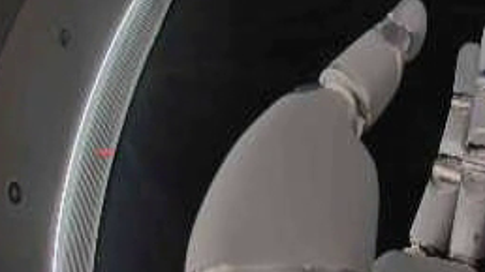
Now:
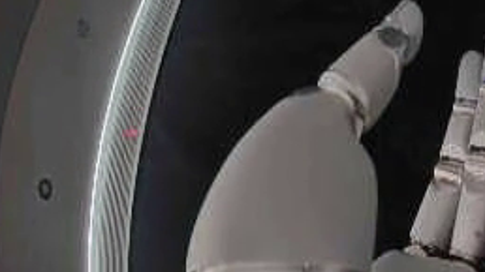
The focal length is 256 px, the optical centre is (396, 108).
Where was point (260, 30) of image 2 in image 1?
[238, 65]
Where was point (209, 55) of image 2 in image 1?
[186, 82]
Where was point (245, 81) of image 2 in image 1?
[220, 113]
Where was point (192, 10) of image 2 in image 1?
[172, 34]
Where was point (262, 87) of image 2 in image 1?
[237, 120]
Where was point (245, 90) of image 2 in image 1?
[220, 122]
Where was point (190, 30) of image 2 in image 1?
[169, 55]
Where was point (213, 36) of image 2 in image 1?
[191, 64]
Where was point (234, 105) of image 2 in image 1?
[208, 136]
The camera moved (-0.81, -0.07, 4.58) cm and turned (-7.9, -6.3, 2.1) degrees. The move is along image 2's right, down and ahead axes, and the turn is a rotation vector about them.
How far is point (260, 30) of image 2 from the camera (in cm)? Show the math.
In image 1: (238, 65)
Lens distortion: too large to triangulate
Depth ≈ 94.7 cm
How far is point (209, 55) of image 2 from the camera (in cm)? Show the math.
In image 1: (186, 82)
Lens distortion: too large to triangulate
Depth ≈ 101.2 cm
